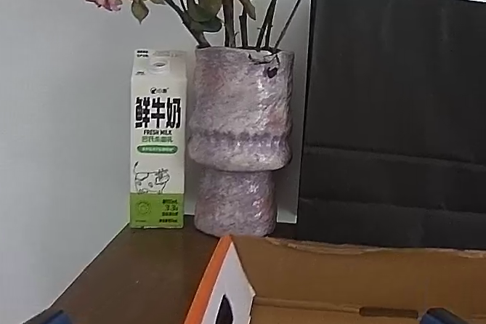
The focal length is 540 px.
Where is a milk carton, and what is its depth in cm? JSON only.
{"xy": [160, 72], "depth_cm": 67.5}
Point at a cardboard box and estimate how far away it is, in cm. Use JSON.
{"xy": [269, 298], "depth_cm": 51.7}
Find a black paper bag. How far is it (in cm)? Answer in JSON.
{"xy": [410, 78], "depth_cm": 62.9}
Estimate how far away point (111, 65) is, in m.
0.773
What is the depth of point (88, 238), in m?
0.842
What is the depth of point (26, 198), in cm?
84.1
